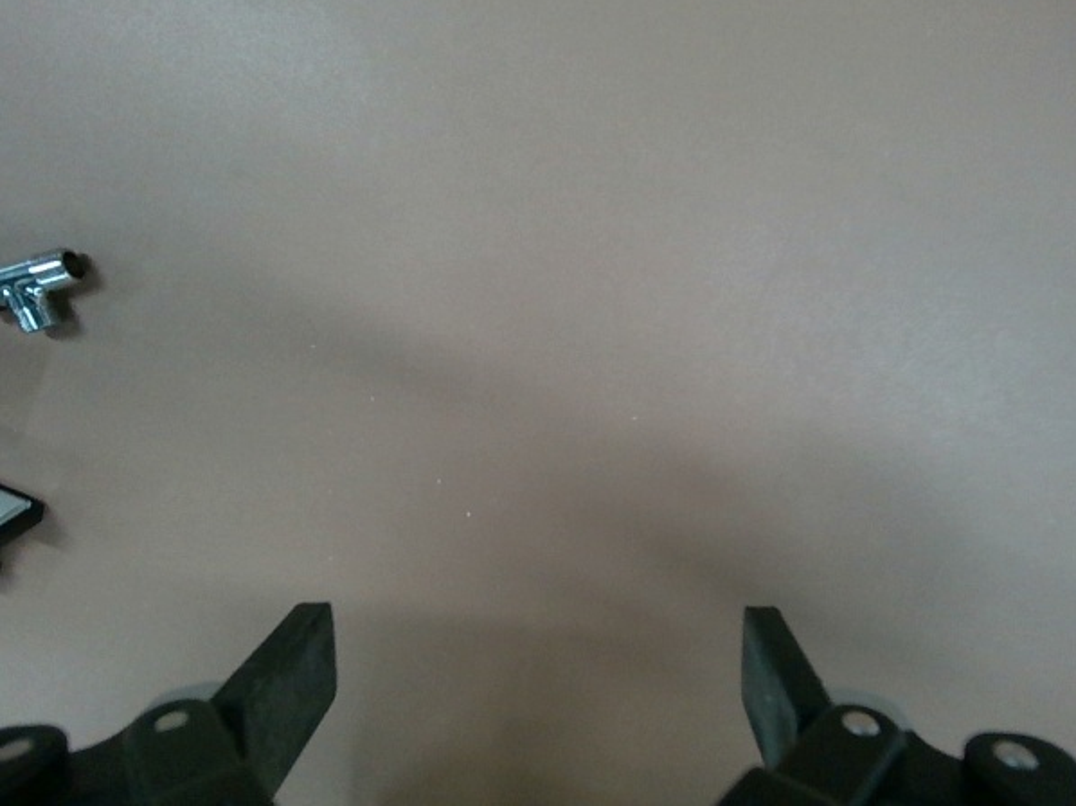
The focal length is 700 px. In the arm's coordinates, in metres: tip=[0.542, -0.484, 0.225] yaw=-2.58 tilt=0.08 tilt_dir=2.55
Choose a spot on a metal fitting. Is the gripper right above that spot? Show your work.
Metal fitting: at (36, 285)
Where the gripper would land: (550, 428)
Gap right in the image ~ -0.262 m
Gap up in the image ~ 0.087 m
Image right, in the arm's axes = (cos(yaw), sin(yaw)) = (cos(-2.58), sin(-2.58)) = (-0.846, -0.533)
Image up, in the arm's axes = (-sin(yaw), cos(yaw)) = (0.533, -0.846)
Move = gap right * image right + gap up * image up = -0.262 * (-0.846, -0.533) + 0.087 * (0.533, -0.846) = (0.268, 0.066) m
Target = tip + move = (0.542, -0.484) + (0.268, 0.066) = (0.810, -0.418) m
Distance to move = sqrt(0.268**2 + 0.066**2) = 0.276 m
Lined up (within 0.02 m)? 0.276 >= 0.02, so no
